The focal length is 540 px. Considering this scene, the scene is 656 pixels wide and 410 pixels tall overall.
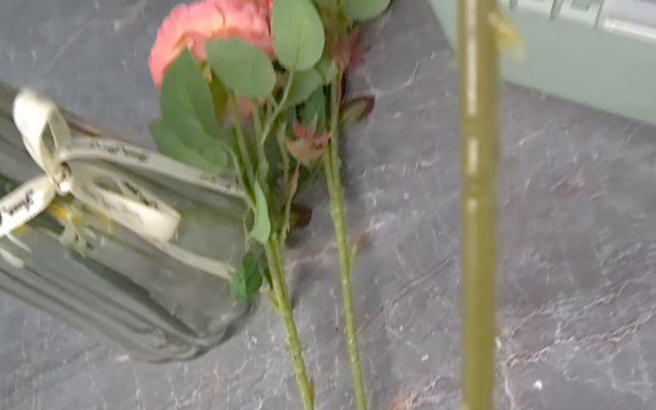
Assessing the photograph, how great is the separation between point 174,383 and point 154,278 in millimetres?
92

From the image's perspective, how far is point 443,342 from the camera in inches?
11.62

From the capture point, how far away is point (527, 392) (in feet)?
0.866

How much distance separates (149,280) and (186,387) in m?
0.090

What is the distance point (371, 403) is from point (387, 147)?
0.498ft

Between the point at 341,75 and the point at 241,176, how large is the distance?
0.347ft

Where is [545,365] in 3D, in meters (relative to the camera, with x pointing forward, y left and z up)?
(0.265, -0.114, -0.079)

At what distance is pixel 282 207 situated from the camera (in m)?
0.336

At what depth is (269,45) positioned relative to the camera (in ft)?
1.175

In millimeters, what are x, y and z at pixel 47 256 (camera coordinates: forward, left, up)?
(264, 112, -20)

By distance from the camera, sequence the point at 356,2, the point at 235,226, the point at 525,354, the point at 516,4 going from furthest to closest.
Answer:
the point at 356,2
the point at 235,226
the point at 525,354
the point at 516,4

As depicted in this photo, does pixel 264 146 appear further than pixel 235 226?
Yes

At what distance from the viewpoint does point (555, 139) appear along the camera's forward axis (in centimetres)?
31.1

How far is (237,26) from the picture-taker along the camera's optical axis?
0.357 m

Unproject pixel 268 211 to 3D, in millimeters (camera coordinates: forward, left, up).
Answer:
(315, 29, -3)

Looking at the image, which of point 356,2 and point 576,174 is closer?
point 576,174

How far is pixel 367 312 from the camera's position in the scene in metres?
0.322

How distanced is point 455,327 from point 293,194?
12.7 cm

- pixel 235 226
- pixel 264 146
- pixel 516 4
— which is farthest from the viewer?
pixel 264 146

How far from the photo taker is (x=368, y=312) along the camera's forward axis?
0.322 meters

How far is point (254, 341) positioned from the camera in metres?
0.347

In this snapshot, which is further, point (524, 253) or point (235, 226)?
point (235, 226)

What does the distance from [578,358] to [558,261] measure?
0.051m
